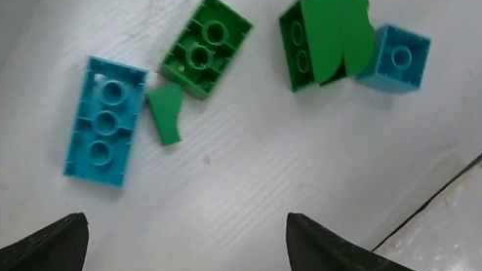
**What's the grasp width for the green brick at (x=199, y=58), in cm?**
3.1 cm

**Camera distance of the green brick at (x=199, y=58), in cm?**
21.1 cm

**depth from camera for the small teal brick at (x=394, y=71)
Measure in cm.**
22.6 cm

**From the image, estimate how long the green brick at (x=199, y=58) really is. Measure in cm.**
5.0 cm

